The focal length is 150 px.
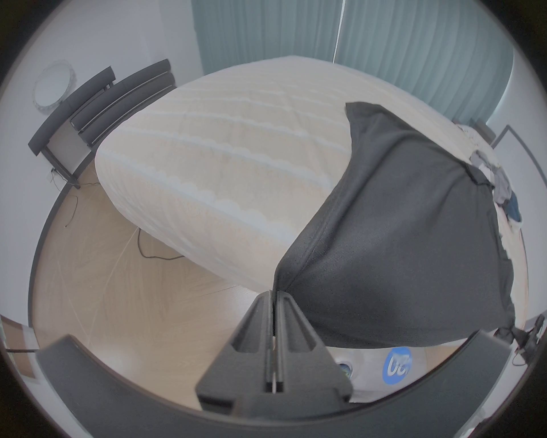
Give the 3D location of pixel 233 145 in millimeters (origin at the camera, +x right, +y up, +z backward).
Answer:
(-53, 98, -182)

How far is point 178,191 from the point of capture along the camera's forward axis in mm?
151

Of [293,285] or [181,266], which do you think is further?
[181,266]

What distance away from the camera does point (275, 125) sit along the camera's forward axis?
208 millimetres

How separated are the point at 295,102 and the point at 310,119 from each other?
0.078 meters

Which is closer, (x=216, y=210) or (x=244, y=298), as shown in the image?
(x=216, y=210)

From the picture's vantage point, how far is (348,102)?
0.911 ft

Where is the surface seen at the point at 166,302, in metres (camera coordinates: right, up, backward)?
(-0.411, -0.320, -0.443)

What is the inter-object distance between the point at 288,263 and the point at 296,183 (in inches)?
3.33

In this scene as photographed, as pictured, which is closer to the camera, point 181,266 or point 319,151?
point 319,151

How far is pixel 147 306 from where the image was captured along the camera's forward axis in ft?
1.398

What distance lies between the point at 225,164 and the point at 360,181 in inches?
6.16

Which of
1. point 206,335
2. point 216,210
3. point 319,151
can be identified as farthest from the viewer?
point 206,335

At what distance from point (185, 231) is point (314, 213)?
0.464ft

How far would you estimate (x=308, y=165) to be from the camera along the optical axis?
0.169 m

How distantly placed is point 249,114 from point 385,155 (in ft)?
0.742

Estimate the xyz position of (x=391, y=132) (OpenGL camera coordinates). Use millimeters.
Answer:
(204, 148, -189)

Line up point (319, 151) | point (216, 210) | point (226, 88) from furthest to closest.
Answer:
point (226, 88) > point (319, 151) > point (216, 210)

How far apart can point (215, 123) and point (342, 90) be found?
15.16 inches

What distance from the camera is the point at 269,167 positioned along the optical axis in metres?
0.165

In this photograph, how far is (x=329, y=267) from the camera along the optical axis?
12.3 centimetres

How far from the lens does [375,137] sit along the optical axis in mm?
181

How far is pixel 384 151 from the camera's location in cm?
16.7
